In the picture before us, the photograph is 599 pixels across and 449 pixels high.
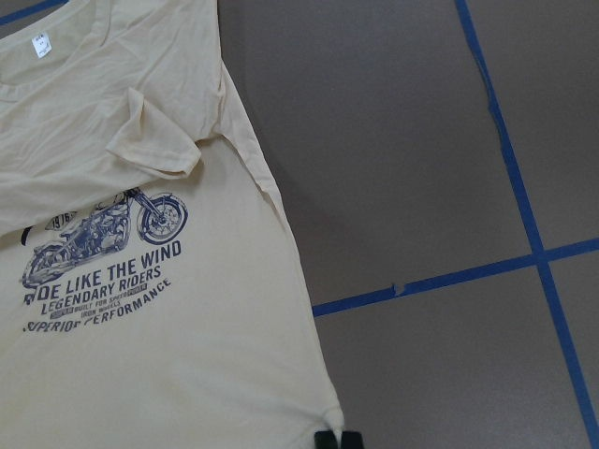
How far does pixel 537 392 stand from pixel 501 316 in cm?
6.9

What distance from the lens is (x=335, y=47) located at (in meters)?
0.43

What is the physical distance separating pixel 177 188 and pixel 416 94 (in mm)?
250

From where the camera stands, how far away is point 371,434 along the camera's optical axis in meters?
0.39

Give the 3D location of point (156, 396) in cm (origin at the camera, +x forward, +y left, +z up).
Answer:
(35.9, 12.0, -14.4)

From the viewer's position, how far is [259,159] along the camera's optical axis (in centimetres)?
42.1

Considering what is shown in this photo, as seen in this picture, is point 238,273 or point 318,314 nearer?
point 238,273

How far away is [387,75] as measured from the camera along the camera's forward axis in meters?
0.42

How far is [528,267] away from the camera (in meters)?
0.38

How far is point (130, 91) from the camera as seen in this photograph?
0.45 metres

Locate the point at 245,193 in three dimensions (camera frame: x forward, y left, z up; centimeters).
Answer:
(41.7, 5.3, 2.9)

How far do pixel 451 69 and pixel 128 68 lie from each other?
325 millimetres

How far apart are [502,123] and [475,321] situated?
7.12 inches

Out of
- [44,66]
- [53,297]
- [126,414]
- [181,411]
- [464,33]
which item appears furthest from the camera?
[44,66]

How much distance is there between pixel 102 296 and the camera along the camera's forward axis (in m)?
0.41

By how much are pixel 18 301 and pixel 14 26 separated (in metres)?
0.31

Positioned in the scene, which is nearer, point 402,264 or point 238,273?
point 238,273

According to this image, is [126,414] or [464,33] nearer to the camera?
[126,414]

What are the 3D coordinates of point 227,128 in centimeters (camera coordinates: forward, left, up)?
(43.3, 7.3, 9.5)

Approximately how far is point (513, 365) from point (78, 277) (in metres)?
0.41

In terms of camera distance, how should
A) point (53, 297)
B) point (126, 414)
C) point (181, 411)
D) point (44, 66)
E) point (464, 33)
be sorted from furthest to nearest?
point (44, 66)
point (53, 297)
point (464, 33)
point (126, 414)
point (181, 411)

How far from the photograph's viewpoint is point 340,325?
1.308ft

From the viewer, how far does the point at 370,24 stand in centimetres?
42.3
